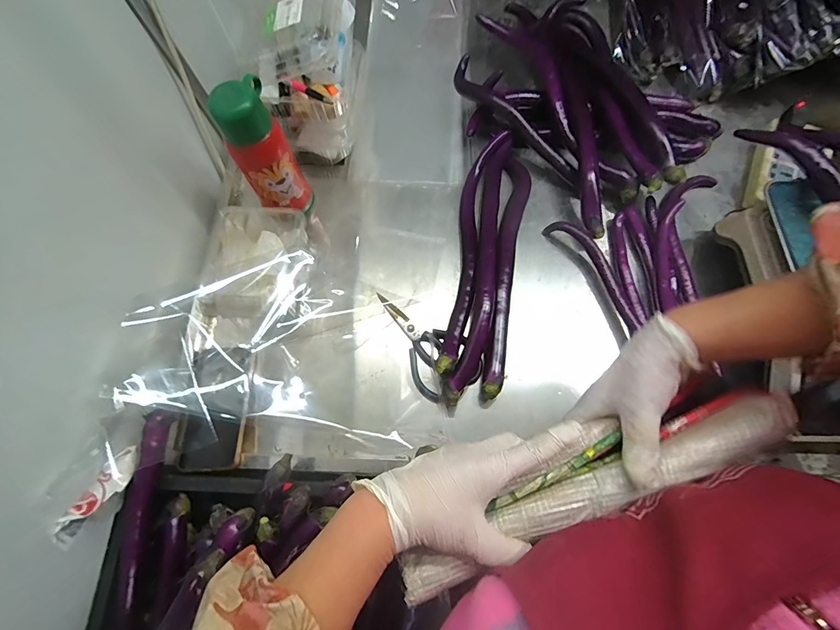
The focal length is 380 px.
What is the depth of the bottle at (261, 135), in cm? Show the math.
Edges: (243, 77), (308, 214)
Real size ≈ 21.8 cm
Size in the image = √((308 - 243)² + (214 - 77)²) = 152 px
Distance = focal length × real size / size in the image = 380 × 21.8 / 152 = 54.5 cm
